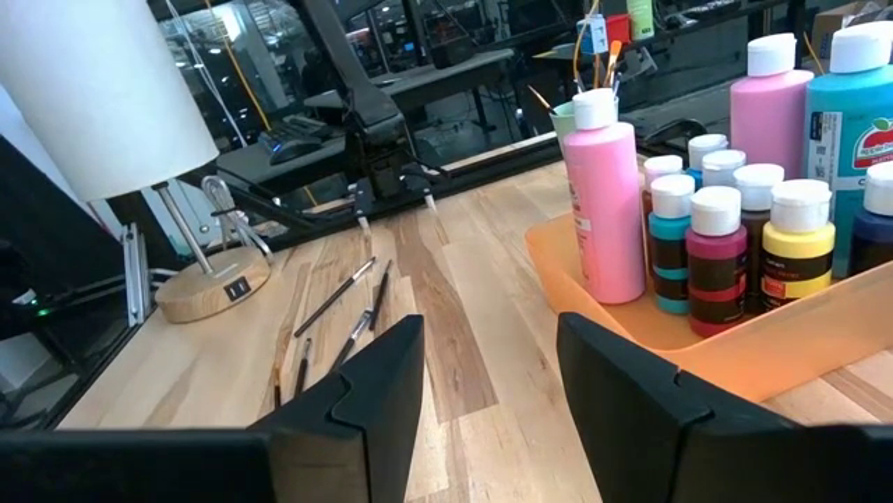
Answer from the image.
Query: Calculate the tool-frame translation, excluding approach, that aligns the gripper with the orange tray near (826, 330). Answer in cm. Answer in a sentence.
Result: Aligning the claw with the orange tray near (826, 330) in gripper coordinates takes 18.6 centimetres right and 6.7 centimetres down.
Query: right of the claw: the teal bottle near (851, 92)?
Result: yep
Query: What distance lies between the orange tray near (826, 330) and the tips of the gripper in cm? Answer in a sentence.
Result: The fingertips are 22.7 centimetres from the orange tray near (826, 330).
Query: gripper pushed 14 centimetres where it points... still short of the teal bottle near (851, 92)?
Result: yep
